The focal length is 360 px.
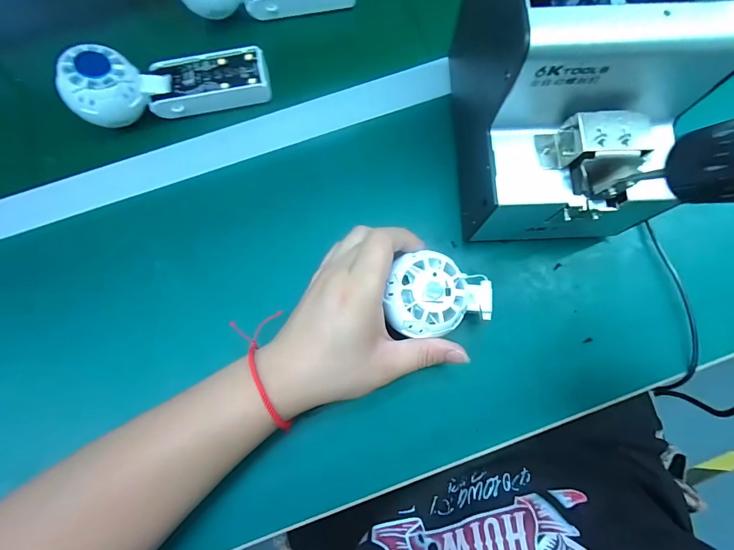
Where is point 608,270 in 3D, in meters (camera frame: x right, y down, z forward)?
(0.201, -0.004, 0.301)

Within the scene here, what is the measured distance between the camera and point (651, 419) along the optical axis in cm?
44.7

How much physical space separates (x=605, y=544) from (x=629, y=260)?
21.1 cm

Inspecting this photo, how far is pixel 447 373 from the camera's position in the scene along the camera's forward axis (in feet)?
0.95

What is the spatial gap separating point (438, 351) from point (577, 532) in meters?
0.16

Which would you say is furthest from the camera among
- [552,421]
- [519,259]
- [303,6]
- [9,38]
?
[9,38]

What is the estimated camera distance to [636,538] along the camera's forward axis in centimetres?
23.5

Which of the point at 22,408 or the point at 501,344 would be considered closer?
the point at 501,344

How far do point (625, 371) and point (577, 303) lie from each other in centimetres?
6.1

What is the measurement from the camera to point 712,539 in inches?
16.09

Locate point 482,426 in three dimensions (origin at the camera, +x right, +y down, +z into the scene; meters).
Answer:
(0.089, 0.117, 0.278)

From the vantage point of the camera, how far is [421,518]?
31.1 centimetres

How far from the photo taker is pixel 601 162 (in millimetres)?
218

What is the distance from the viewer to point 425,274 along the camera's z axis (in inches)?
9.67

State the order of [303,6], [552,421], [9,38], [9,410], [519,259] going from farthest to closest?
[9,38]
[9,410]
[303,6]
[519,259]
[552,421]

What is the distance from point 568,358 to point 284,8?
424 mm

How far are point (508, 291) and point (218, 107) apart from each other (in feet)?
1.03

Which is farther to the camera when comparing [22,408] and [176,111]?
[22,408]

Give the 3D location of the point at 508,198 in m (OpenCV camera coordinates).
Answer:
(0.097, -0.052, 0.248)

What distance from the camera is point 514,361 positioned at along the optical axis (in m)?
0.29

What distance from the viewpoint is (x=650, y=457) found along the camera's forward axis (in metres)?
0.41

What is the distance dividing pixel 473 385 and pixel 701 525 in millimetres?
387

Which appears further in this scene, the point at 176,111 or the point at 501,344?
the point at 176,111
